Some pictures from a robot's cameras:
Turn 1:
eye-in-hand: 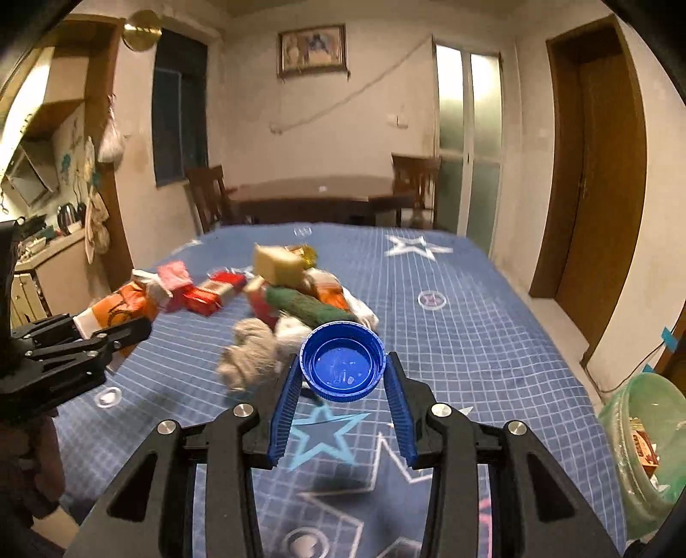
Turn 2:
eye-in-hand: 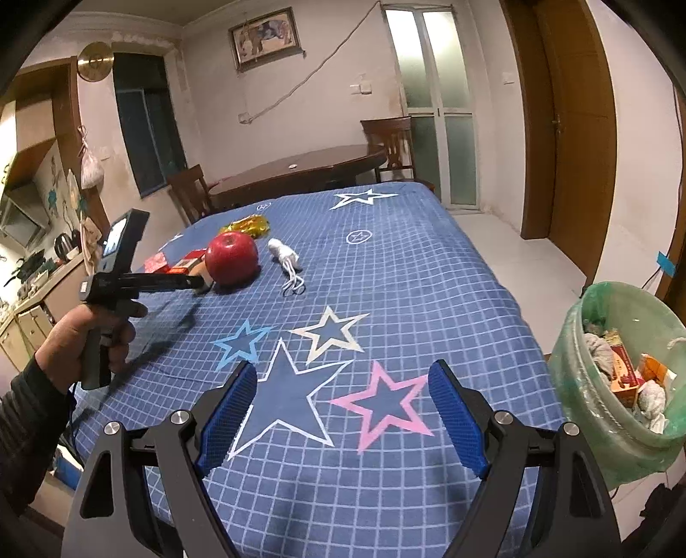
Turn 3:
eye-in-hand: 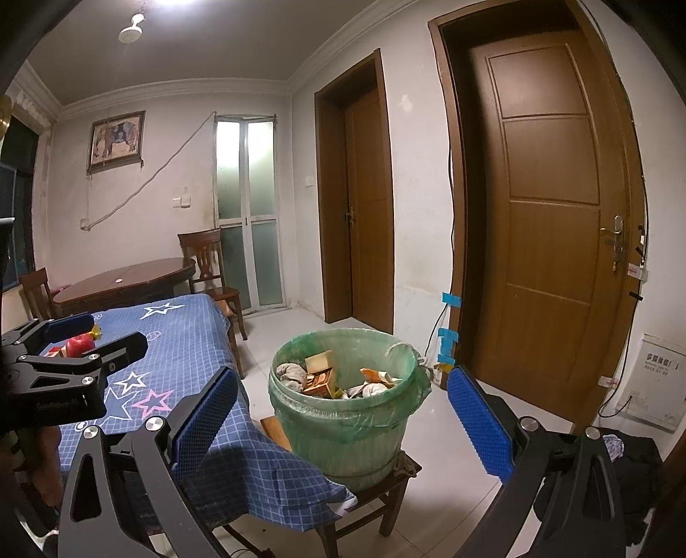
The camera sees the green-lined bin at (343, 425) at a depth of 0.3 meters.
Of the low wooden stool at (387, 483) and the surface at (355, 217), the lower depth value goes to the low wooden stool at (387, 483).
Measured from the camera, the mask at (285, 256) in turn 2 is 0.3 meters away.
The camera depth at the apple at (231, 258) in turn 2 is 0.3 meters.
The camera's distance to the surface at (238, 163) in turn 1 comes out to 2.1 meters.
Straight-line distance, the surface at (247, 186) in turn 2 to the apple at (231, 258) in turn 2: 0.9 meters.
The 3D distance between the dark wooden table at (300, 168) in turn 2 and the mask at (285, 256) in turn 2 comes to 1.0 meters.
